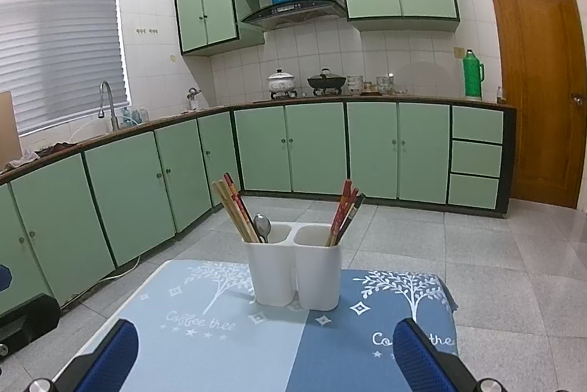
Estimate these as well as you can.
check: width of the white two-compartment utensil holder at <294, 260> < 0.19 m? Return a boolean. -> true
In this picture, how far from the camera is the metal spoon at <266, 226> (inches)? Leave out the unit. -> 20.4
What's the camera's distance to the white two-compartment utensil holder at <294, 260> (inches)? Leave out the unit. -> 18.3
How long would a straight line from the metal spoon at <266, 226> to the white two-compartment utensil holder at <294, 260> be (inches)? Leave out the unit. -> 3.4
